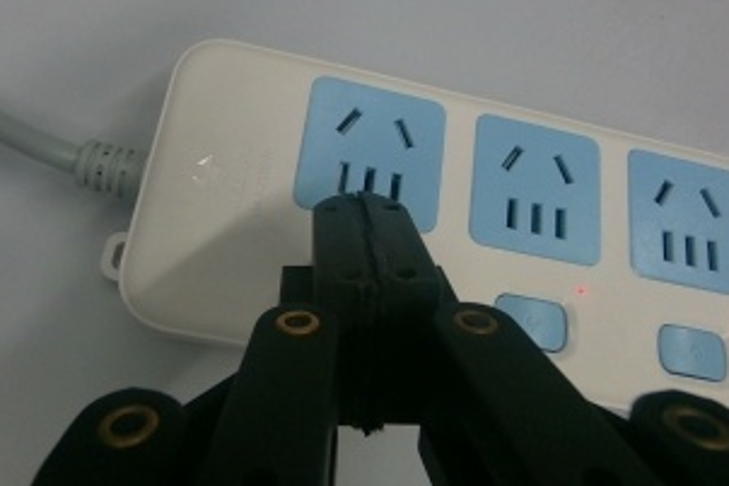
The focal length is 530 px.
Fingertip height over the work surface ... 36 millimeters
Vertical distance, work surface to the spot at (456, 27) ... 0 millimeters
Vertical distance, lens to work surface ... 145 millimeters
